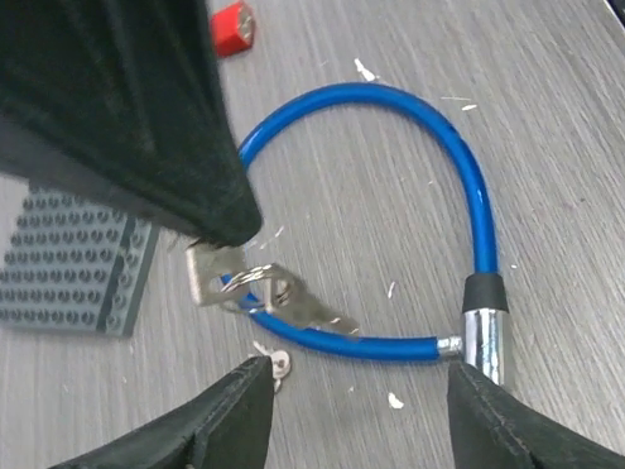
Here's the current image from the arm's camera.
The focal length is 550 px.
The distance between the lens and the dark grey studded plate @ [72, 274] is 16.0 inches.
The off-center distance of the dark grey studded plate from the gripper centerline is 8.6 inches left.
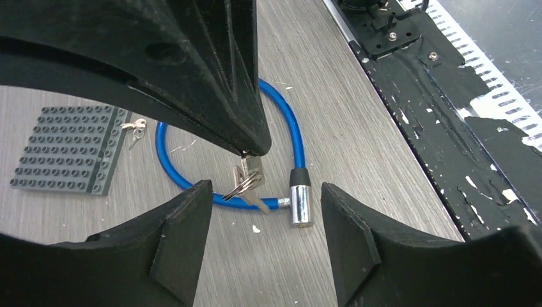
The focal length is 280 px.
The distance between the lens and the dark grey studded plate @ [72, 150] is 14.8 inches.
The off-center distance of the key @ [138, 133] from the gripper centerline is 7.2 inches left.
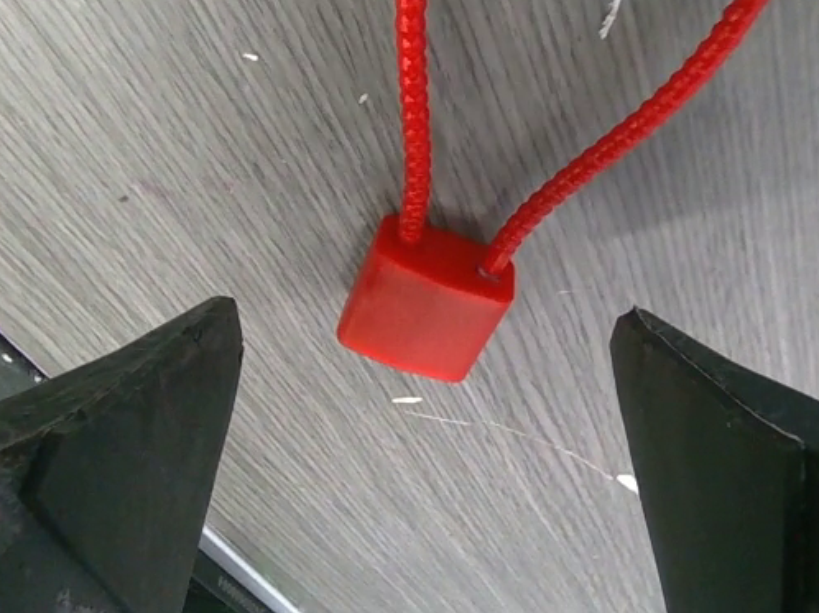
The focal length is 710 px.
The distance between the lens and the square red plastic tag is 6.3 inches.
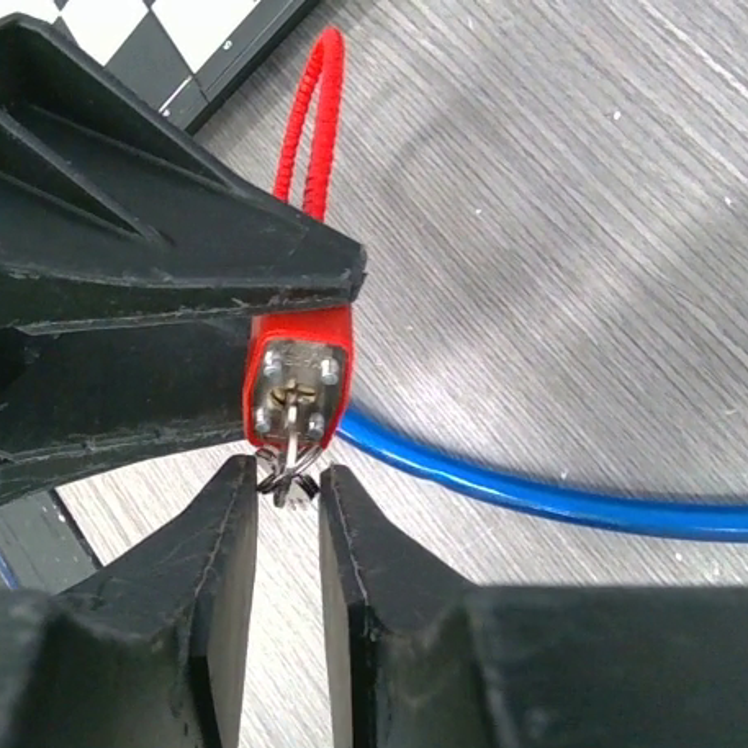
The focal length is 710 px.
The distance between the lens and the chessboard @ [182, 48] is 11.1 inches.
